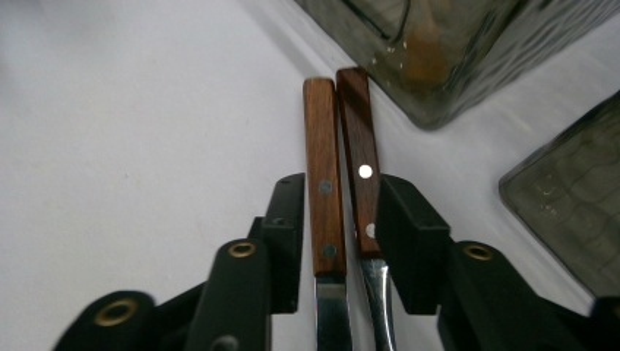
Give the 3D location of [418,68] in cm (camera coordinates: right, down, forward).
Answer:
(4.7, -4.6, 13.5)

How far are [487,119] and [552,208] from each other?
57mm

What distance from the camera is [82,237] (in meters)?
0.141

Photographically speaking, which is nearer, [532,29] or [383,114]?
[532,29]

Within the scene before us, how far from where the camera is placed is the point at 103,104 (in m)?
0.171

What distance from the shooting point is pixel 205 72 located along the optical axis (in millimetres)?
177

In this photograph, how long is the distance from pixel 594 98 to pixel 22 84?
309 millimetres

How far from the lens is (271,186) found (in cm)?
14.7

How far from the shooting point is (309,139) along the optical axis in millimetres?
147

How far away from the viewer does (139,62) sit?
18.2 centimetres

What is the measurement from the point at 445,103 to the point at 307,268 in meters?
0.093

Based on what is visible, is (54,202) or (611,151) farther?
(54,202)

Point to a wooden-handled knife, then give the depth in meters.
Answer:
(322, 183), 0.138 meters

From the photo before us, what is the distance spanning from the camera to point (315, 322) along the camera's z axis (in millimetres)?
123

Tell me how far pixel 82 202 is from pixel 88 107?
0.056 m

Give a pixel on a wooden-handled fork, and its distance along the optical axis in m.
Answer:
(360,161), 0.141 m

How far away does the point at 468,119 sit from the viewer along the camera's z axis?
0.522 feet

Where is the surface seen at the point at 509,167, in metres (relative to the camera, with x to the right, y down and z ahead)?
(0.094, -0.004, 0.148)

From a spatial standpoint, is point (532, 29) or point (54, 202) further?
point (54, 202)
